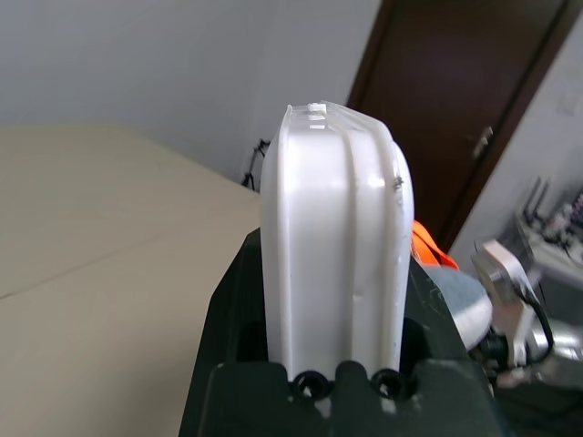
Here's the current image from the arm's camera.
Of point <307, 271> and point <61, 313>, the one in front from the camera's view is point <307, 271>.
Point <337, 231> is at a depth of 7.1 cm.
Point <63, 340> has a depth from the camera of 36.0 cm.
Point <447, 220> has a depth from the camera of 214.7 cm.
Point <143, 309> has a depth from the camera of 44.0 cm.
